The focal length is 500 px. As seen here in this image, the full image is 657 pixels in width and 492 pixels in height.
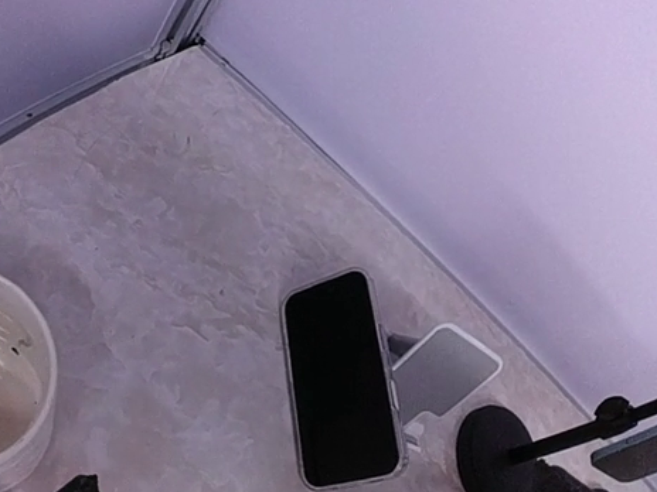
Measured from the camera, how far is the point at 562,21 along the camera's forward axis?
38.1cm

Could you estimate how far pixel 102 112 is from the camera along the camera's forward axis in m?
0.38

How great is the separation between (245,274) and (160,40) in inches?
11.88

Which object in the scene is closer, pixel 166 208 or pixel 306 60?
pixel 166 208

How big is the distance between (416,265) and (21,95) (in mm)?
413

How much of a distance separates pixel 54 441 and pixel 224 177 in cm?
25.8

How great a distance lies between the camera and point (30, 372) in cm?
24.1

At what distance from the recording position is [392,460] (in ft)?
0.94

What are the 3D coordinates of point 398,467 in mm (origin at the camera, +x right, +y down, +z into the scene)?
(44, 135, 284)

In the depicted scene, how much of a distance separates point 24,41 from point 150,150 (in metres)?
0.14

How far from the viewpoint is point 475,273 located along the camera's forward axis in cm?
56.4

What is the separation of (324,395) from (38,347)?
7.66 inches

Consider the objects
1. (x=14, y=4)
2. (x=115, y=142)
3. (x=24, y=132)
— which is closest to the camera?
(x=14, y=4)

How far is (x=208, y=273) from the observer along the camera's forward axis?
361mm

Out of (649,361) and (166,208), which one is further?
(649,361)

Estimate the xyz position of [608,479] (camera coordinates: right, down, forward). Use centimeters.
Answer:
(37.3, 30.6, 54.0)

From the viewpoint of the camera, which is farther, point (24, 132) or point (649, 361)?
point (649, 361)

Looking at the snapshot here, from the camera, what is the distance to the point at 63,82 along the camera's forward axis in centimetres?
39.8

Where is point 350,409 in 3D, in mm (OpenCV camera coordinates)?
(15, 107, 316)

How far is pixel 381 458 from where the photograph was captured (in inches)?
11.45

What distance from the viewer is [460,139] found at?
48.3 cm

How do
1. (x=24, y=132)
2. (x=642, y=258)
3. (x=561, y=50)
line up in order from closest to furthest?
1. (x=24, y=132)
2. (x=561, y=50)
3. (x=642, y=258)

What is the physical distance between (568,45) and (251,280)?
0.34 metres
